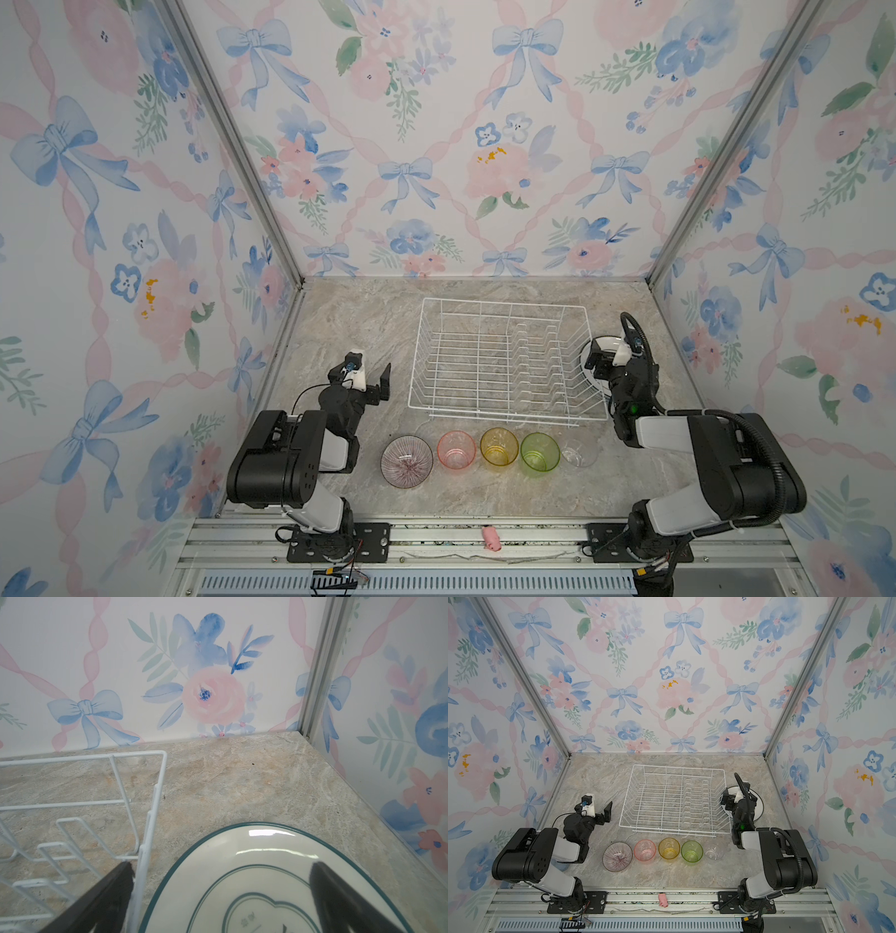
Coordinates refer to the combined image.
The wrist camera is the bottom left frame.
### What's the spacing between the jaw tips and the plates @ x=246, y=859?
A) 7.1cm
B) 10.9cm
B

